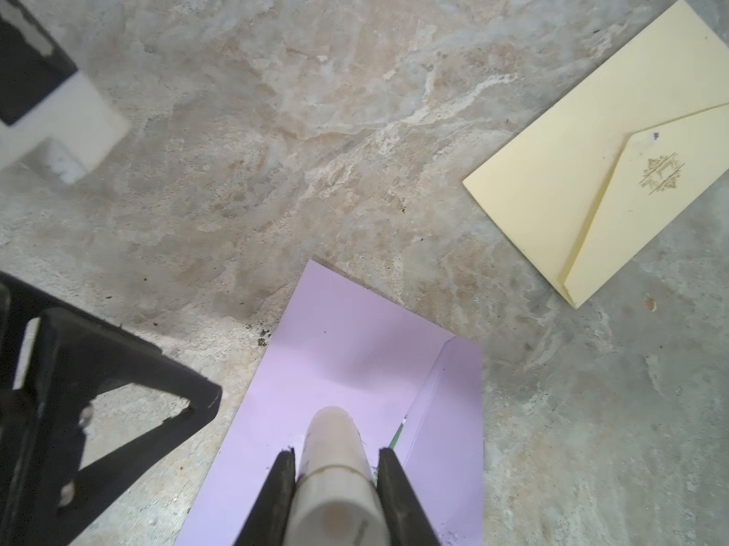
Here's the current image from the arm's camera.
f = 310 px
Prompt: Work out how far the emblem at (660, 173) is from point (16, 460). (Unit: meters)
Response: 0.360m or so.

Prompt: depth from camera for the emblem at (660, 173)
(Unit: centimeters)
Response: It's 24.7cm away.

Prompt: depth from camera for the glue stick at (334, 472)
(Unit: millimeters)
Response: The glue stick at (334, 472) sits about 76mm away.

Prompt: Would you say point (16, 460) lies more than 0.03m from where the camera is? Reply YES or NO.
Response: YES.

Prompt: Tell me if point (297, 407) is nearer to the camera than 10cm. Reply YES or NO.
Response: NO.

